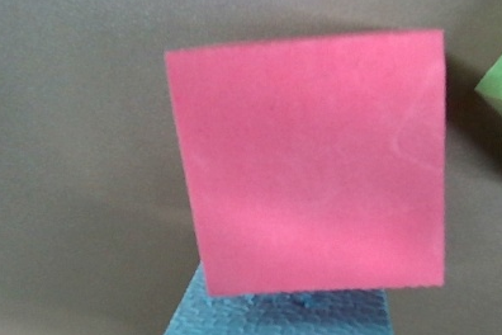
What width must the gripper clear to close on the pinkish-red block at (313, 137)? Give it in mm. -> 59 mm
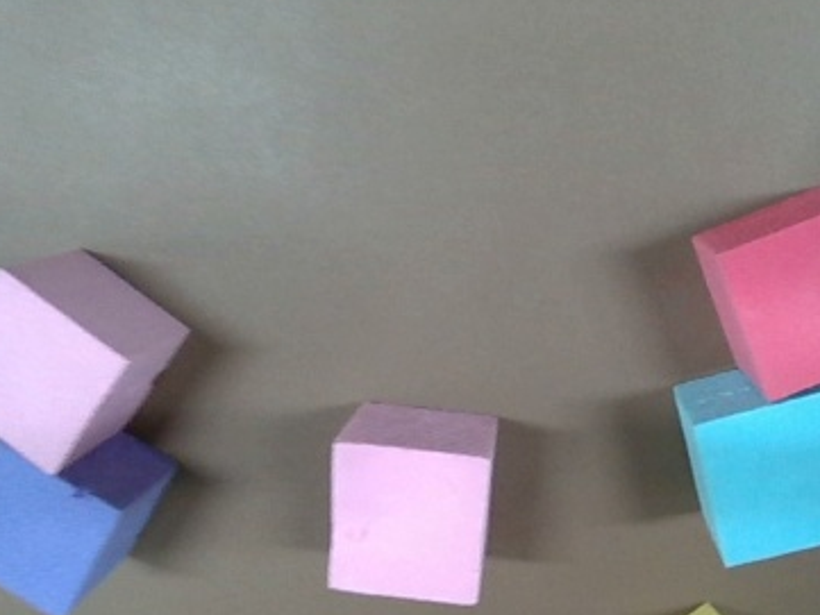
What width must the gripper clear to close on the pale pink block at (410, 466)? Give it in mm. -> 60 mm
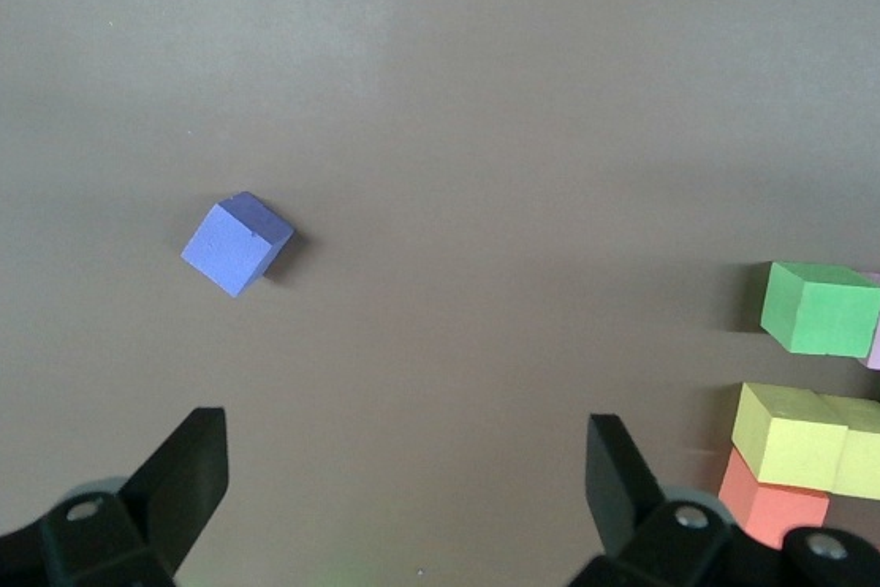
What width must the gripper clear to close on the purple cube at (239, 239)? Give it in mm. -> 64 mm
